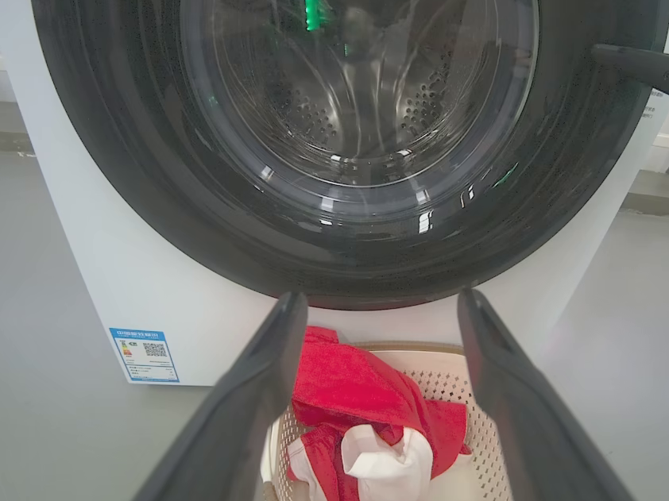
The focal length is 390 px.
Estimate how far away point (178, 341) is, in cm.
50.9
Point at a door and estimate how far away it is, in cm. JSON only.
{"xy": [357, 120], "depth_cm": 39.6}
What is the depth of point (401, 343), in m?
0.531
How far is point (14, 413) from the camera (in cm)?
52.4
